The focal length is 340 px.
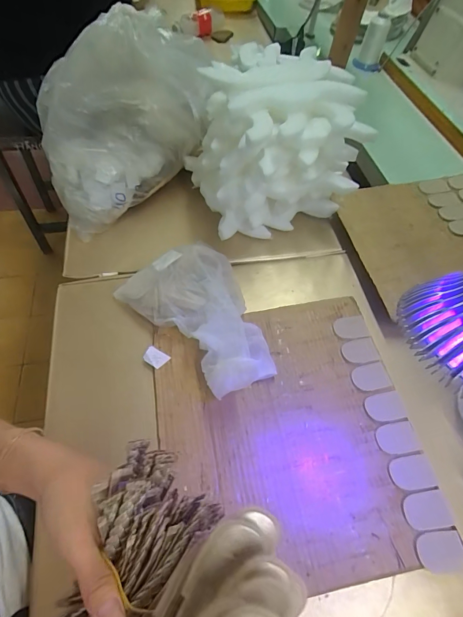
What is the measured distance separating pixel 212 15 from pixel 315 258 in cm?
77.6

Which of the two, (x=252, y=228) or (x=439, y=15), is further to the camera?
(x=439, y=15)

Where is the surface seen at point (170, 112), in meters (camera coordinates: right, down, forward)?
(-0.096, -0.309, 0.542)

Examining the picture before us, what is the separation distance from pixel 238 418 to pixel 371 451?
0.499 feet

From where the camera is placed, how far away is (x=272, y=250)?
551mm

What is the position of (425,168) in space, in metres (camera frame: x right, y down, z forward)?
(0.433, -0.312, 0.766)

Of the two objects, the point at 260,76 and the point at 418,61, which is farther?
the point at 418,61

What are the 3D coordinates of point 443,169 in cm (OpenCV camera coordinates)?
(45.8, -30.1, 74.1)

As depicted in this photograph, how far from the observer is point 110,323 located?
0.454 metres

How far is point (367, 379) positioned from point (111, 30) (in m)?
0.529

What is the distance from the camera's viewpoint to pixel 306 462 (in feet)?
1.219

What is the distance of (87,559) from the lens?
205mm

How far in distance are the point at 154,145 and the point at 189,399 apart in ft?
1.293

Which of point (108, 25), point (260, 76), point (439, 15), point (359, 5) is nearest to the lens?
point (108, 25)

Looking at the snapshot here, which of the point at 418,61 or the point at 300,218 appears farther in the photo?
the point at 418,61

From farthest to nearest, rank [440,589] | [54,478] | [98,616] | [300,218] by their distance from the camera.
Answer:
[300,218] > [440,589] > [54,478] > [98,616]

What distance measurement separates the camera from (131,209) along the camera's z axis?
0.569 metres

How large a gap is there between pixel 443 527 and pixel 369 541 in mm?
78

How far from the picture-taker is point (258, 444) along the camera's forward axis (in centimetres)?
37.8

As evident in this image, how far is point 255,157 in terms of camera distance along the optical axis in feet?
1.546

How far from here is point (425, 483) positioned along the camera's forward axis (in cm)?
36.4

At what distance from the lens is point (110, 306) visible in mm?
465

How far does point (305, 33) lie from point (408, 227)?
26.73 inches
